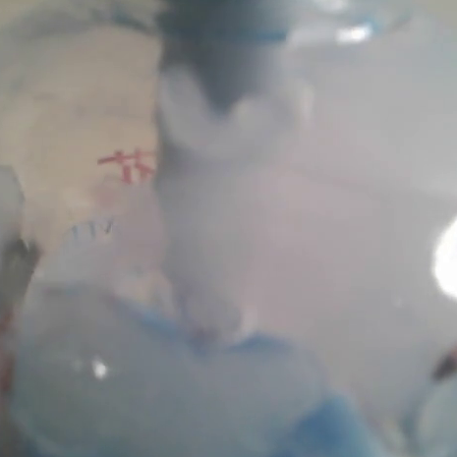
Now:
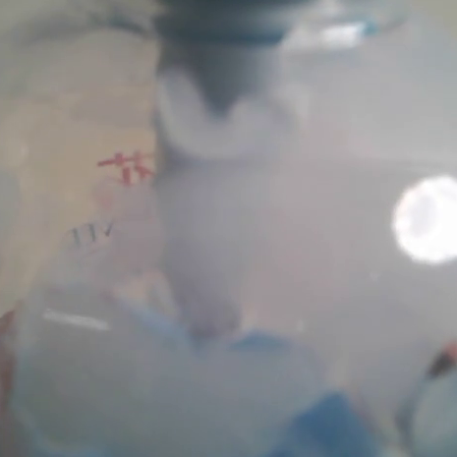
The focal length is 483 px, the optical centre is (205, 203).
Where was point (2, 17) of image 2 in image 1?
out of view
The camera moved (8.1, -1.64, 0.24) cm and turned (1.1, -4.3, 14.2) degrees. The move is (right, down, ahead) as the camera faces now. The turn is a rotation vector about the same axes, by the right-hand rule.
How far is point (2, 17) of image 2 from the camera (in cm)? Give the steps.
Match in image 1: out of view, so can't triangulate
Depth by eye: about 41.1 cm
